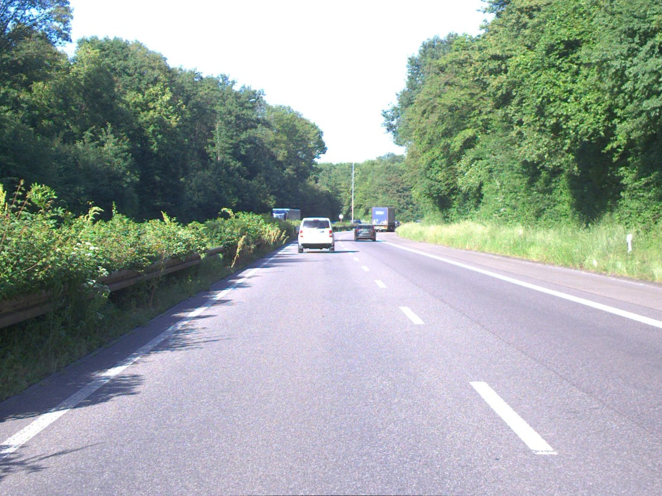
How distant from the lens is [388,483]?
8130 mm

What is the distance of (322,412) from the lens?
1112cm

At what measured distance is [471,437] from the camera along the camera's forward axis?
9.87m

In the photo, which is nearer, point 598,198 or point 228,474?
point 228,474

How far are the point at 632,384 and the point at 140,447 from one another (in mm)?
5481

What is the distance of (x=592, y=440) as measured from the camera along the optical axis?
32.1 feet

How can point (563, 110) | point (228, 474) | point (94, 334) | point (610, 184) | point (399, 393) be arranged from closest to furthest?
point (228, 474)
point (399, 393)
point (94, 334)
point (563, 110)
point (610, 184)

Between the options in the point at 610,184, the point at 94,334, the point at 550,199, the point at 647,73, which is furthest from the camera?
the point at 550,199

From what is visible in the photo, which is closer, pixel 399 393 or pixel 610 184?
pixel 399 393

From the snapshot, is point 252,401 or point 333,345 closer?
point 252,401

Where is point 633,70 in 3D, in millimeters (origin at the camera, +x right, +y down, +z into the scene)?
(9156, -5358, 42912)

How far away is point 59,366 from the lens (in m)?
14.2

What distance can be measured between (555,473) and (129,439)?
2.96 m

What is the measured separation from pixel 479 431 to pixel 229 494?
9.49 ft

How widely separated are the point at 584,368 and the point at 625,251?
26219mm

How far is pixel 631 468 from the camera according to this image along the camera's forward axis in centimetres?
862

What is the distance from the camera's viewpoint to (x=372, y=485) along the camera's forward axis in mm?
8167

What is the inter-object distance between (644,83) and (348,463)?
34.8m

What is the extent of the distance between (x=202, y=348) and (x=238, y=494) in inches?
345

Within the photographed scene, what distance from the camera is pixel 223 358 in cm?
1537

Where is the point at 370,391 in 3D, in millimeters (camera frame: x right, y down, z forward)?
(345, 1259, 12516)

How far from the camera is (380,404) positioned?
1163 centimetres

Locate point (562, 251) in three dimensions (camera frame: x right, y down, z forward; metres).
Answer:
(8.27, 0.13, 50.75)
